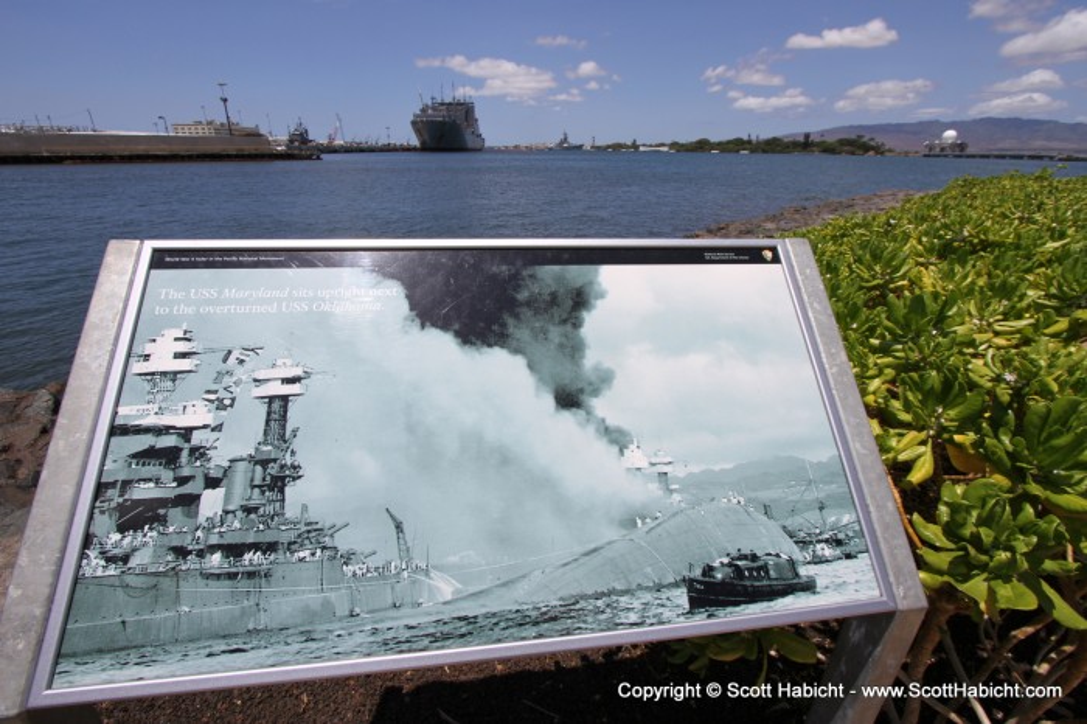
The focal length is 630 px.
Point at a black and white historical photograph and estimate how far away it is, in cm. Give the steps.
Pixel: (455, 460)
Edges: (89, 497), (828, 429)
Apparent span = sqrt((828 - 89)^2 + (497 - 429)^2) = 742 px
True span: about 86.0 cm
Distance from the camera = focal length * true span / apparent span = 630 * 86.0 / 742 = 73.0 cm
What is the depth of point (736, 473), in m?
0.76
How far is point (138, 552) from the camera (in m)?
0.65
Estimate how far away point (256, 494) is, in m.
0.69
